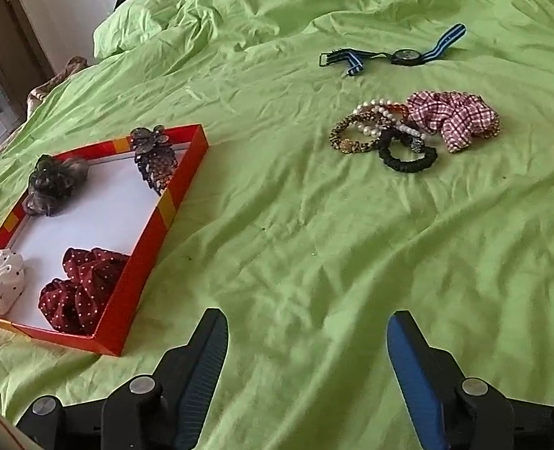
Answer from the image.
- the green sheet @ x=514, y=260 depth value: 20 cm
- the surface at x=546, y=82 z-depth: 31 cm
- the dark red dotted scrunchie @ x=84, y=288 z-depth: 24 cm
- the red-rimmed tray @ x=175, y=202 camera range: 32 cm
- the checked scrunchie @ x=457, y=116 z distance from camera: 28 cm
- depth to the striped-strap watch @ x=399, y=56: 44 cm
